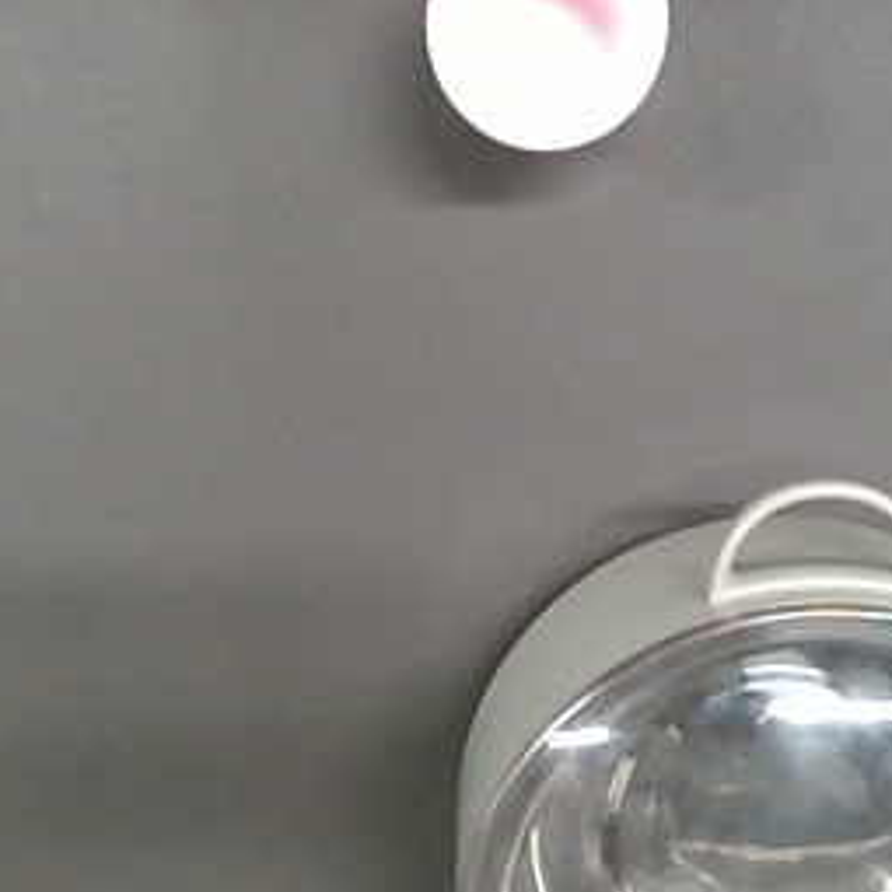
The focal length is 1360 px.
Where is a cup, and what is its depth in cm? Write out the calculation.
Position in the image: (550, 5)
Edge pixels: (428, 20), (666, 20)
Apparent size = 666 - 428 = 238 px
True size ~ 7.8 cm
Distance = focal length * true size / apparent size = 1360 * 7.8 / 238 = 44.6 cm
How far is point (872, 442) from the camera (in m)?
0.539
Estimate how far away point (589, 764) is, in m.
0.523
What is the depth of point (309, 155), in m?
0.518
